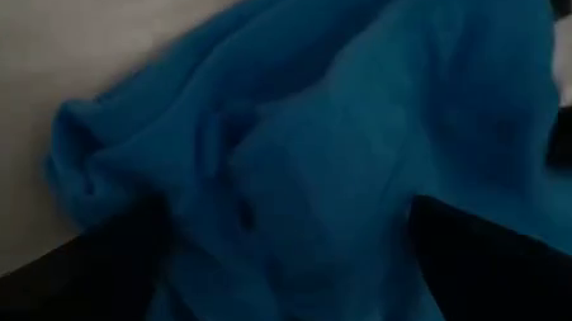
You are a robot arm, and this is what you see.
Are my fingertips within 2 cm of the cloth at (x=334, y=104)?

no

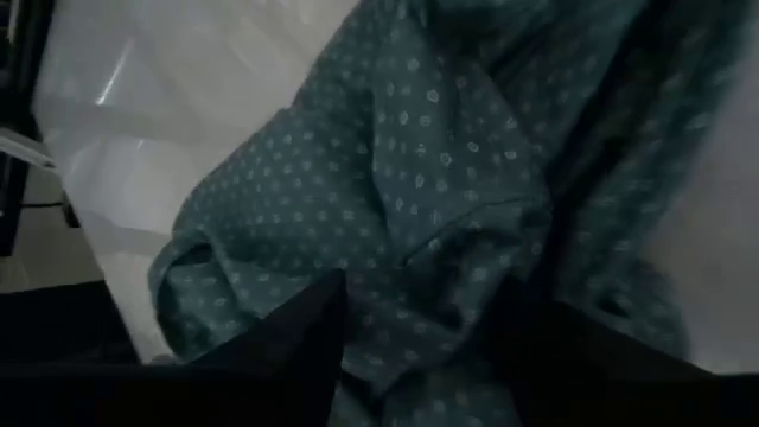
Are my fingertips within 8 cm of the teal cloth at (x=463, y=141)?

yes

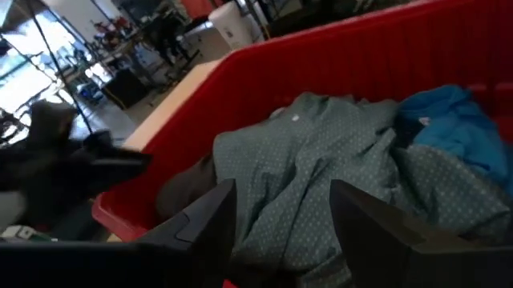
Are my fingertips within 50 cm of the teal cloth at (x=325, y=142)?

yes

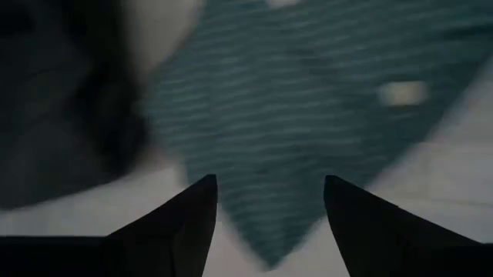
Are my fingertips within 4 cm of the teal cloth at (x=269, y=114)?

no

